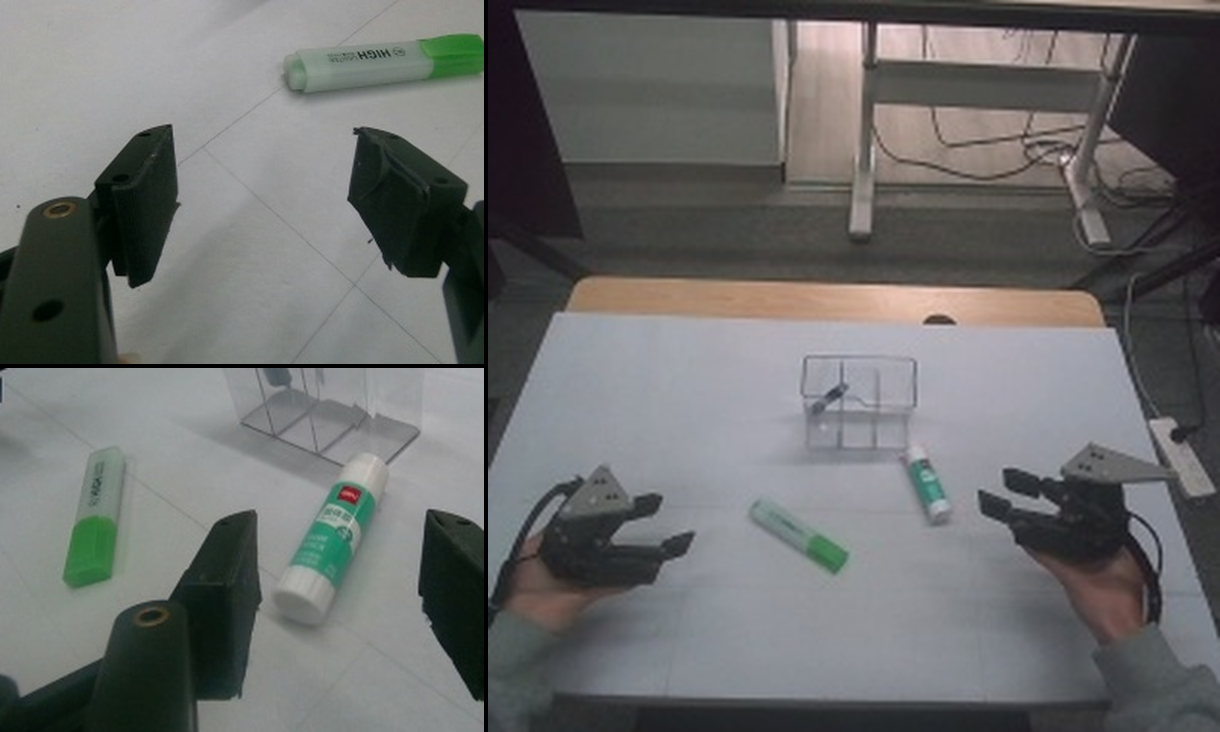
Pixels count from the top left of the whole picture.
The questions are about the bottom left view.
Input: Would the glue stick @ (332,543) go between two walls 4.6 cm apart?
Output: yes
